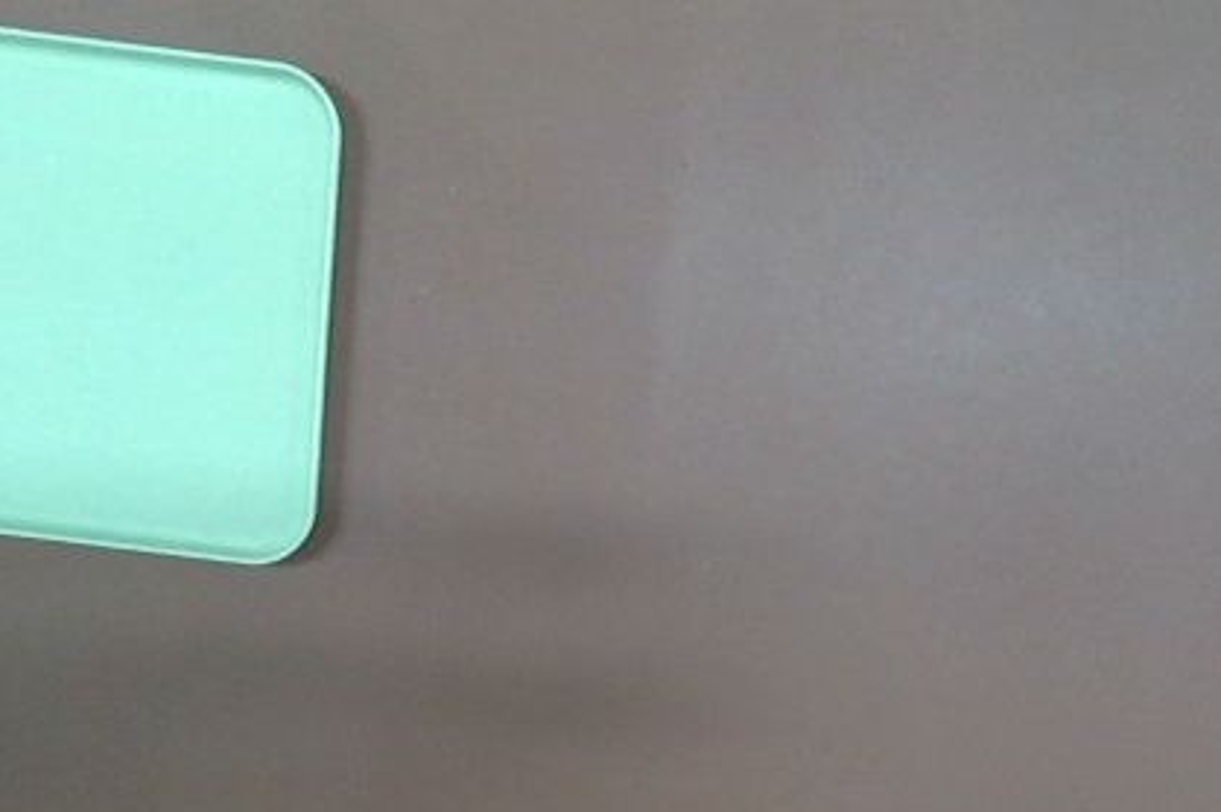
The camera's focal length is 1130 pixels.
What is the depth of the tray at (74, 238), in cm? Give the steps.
Real span ≈ 26.7 cm
Edges: (30, 537), (89, 41)
Apparent span = √((89 - 30)² + (537 - 41)²) = 499 px
Depth = focal length · real span / apparent span = 1130 · 26.7 / 499 = 60.5 cm
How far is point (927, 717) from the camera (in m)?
0.64
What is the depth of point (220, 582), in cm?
63.1
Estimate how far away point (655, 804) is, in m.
0.65
